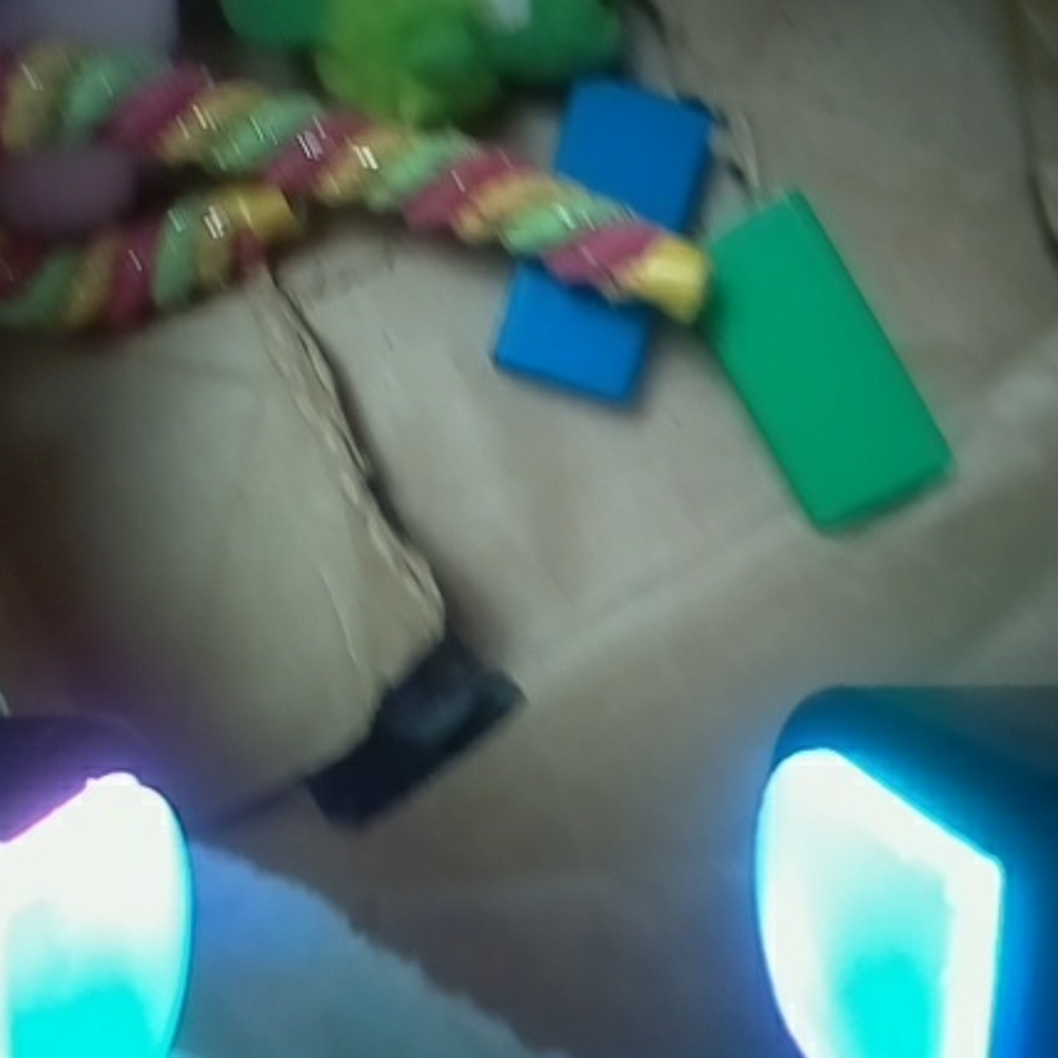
Operator: If you rotated this photo by 180 degrees, would the blue block near [635, 147] be the lower of the two, compared with the green block near [794, 333]?
[1] yes
[2] no
Robot: [1] yes
Operator: If the green block near [794, 333] is struck on the side facing away from the blue block near [635, 147], which way does it get knocked from the camera's view, left or right?
[1] right
[2] left
Robot: [2] left
Operator: If you packed items into a bag while scanning the picture left to right, would the blue block near [635, 147] go in after the green block near [794, 333]?
[1] yes
[2] no
Robot: [2] no
